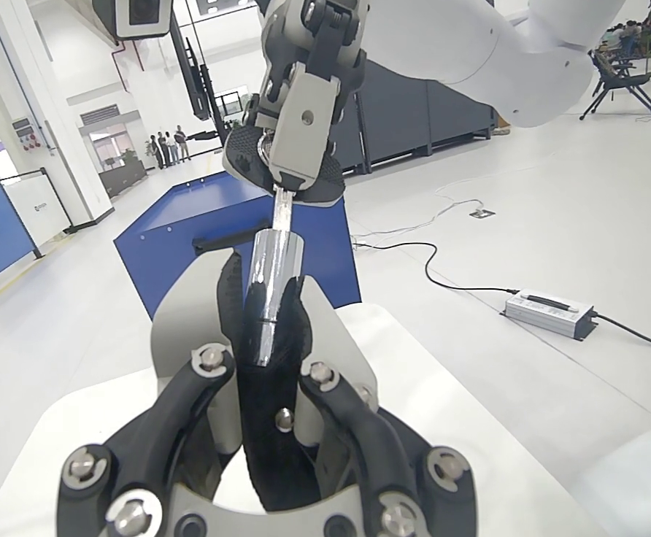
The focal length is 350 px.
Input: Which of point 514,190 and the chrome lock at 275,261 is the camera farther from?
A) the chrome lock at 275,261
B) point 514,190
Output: B) point 514,190
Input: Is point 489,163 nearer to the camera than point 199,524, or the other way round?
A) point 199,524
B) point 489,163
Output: A) point 199,524
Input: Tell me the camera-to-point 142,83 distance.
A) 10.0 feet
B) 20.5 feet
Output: B) 20.5 feet
